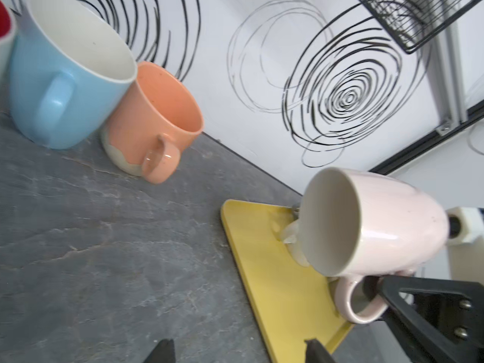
Is the tray at (289, 293) placed to the right of the hand? Write 1 for yes and 0 for no.
=> 1
Which sideways move, left or right, gets the gripper away from the pink mug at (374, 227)?
=> left
To reach where the tray at (289, 293) sits, must the pink mug move closer to the camera or farther from the camera?
=> farther
If someone slid the tray at (289, 293) over to the pink mug, would it travel up or down in the frame?
=> up
